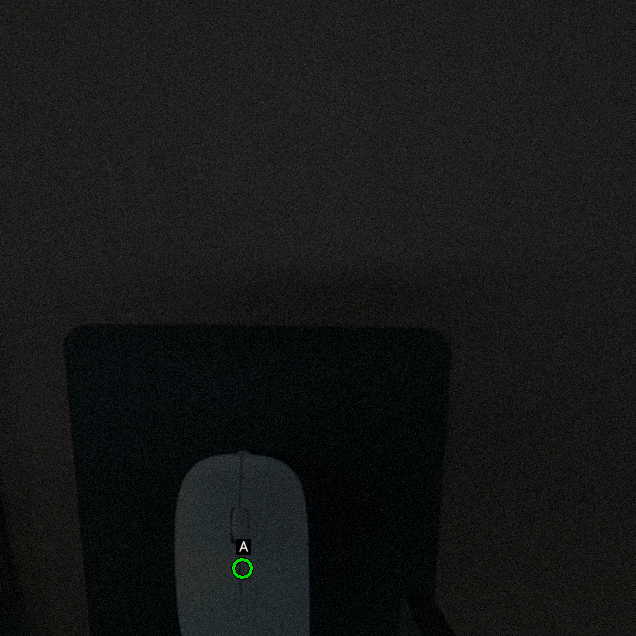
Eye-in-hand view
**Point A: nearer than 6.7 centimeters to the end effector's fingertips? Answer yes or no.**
No.

